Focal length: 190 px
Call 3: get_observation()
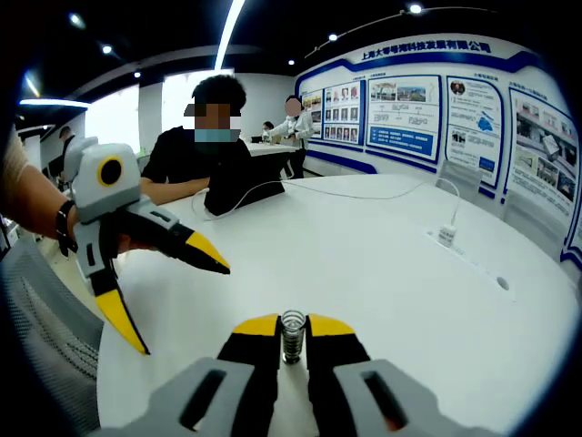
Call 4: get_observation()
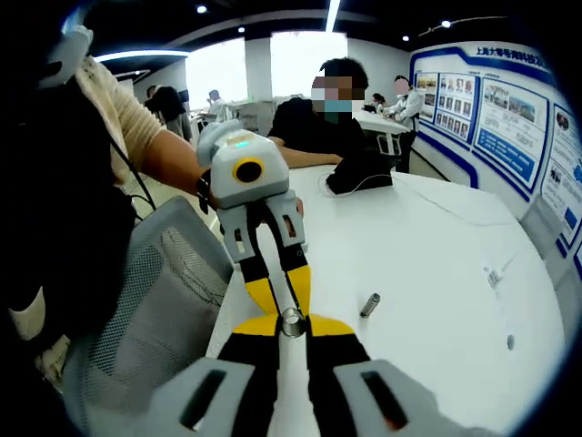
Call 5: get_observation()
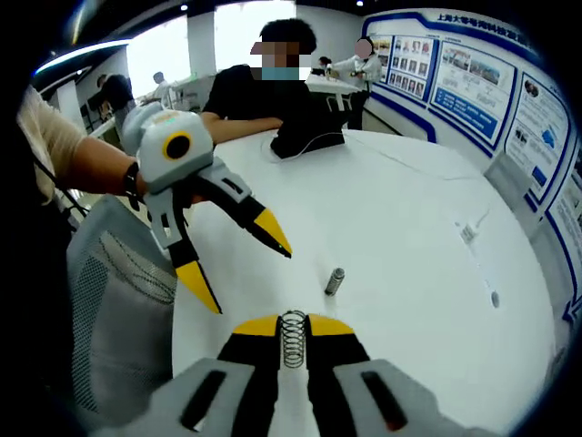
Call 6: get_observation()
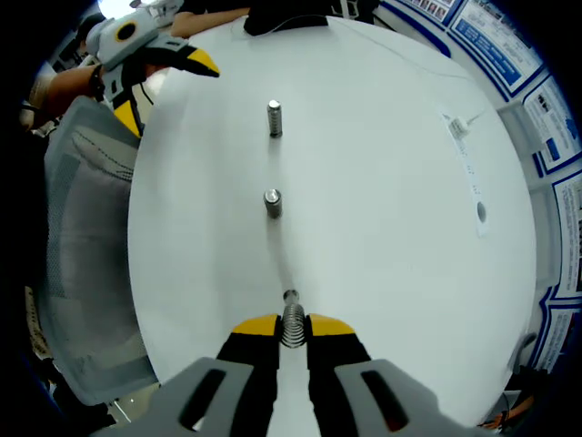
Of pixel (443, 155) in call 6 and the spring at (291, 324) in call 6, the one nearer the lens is the spring at (291, 324) in call 6.
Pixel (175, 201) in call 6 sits 20.3 cm from the camera.
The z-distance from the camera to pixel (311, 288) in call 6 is 19.6 cm.
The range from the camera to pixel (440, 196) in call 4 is 53.2 cm.
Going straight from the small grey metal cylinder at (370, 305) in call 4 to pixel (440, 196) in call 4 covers 55.7 cm.
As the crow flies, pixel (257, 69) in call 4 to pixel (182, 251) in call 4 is 476.9 cm.
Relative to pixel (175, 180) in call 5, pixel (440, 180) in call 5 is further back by 30.8 cm.
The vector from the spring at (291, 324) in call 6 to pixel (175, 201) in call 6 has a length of 19.7 cm.
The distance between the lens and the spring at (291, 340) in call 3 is 11.3 cm.
